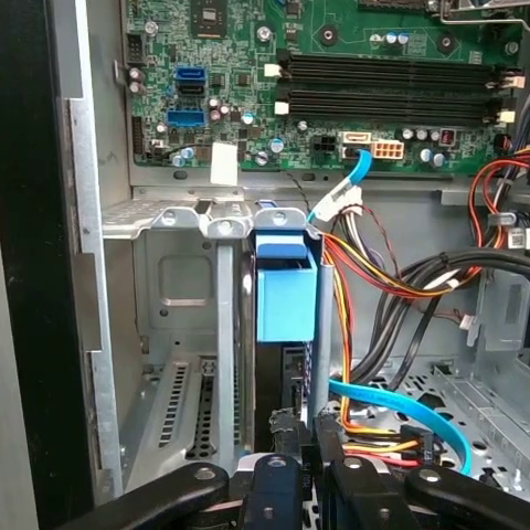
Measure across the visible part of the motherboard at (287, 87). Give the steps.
Physical size ≈ 23.7 cm
Endpoints: (128, 87), (518, 87)
Size in pixels = 518 - 128 = 390 px
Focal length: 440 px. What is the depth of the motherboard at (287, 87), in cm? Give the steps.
Distance = focal length · physical size / size in pixels = 440 · 23.7 / 390 = 26.7 cm
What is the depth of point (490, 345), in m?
0.279
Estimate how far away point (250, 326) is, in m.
0.161
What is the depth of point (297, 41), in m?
0.264
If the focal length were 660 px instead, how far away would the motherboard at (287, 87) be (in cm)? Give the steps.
Distance = focal length · physical size / size in pixels = 660 · 23.7 / 390 = 40.1 cm
